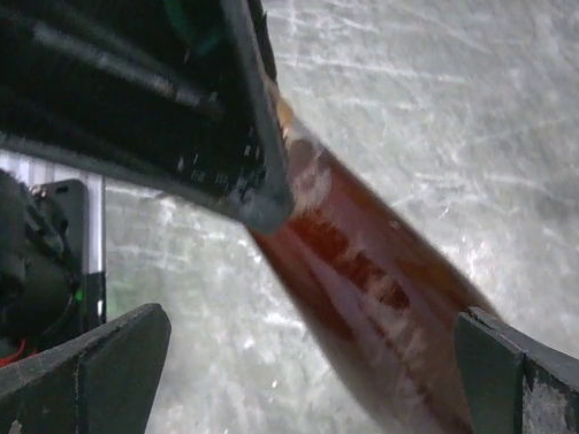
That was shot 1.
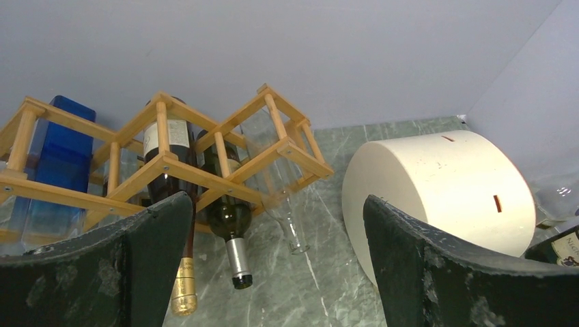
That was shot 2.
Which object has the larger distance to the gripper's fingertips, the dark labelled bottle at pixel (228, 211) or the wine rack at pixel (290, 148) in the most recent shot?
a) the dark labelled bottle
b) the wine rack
a
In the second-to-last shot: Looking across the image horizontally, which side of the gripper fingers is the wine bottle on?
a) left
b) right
b
